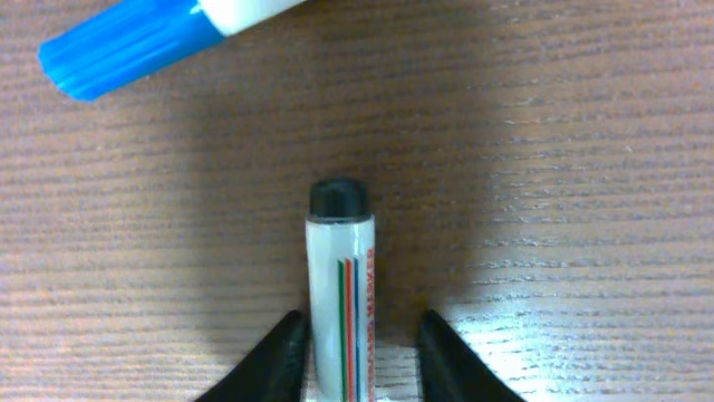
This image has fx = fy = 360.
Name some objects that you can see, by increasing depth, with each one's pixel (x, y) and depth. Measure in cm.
white pen with black cap: [339, 223], 7.9 cm
blue capped marker: [131, 40], 7.9 cm

